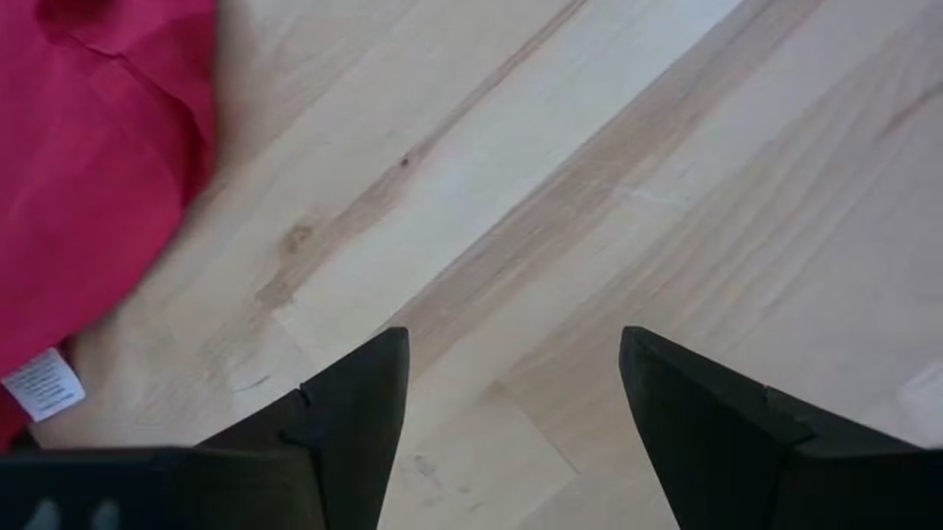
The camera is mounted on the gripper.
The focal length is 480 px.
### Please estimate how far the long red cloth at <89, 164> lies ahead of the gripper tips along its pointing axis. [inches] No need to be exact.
5 in.

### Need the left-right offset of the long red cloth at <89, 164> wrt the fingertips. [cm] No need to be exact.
18 cm left.

